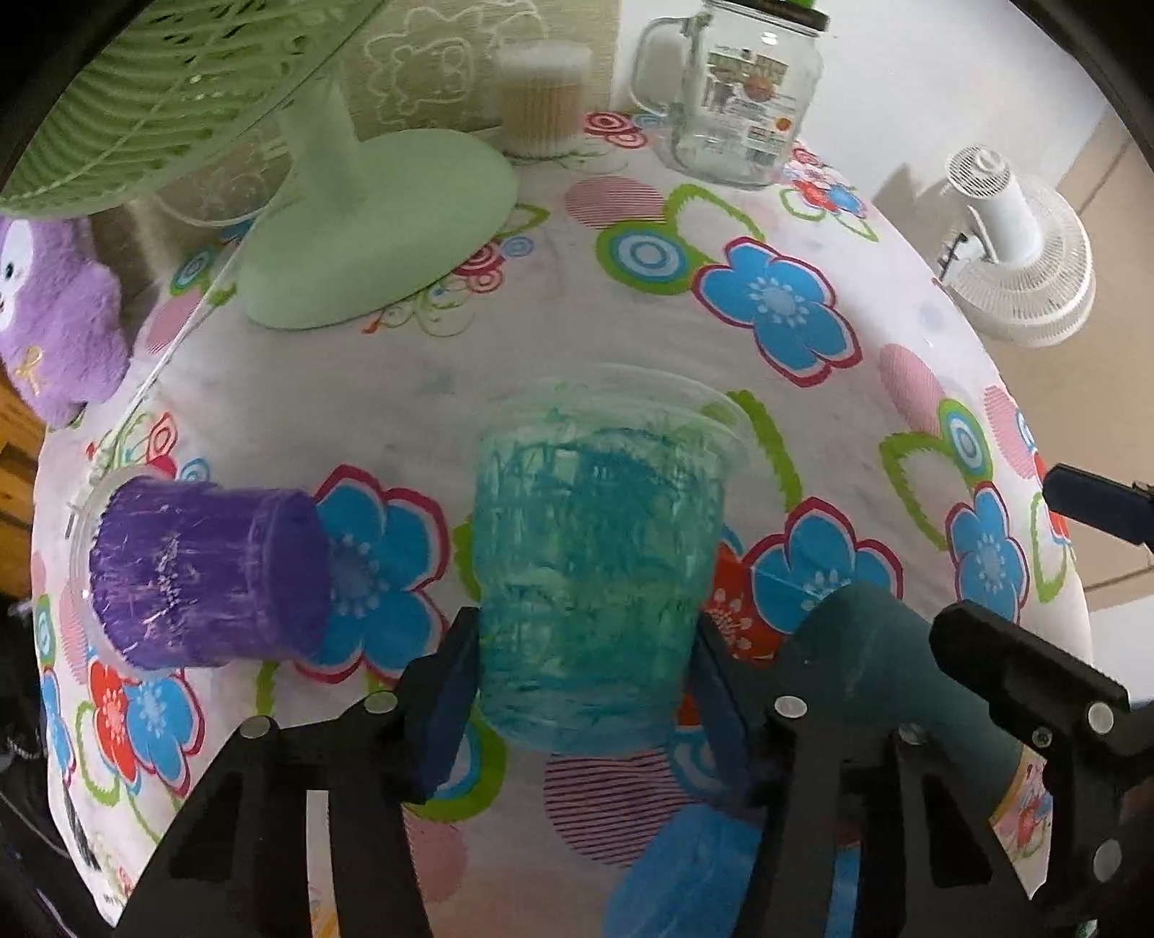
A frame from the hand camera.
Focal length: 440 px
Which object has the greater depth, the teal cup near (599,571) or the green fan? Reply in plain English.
It's the green fan.
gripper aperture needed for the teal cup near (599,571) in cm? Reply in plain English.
Around 5.8 centimeters across.
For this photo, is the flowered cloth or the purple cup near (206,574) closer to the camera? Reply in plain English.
The purple cup is nearer.
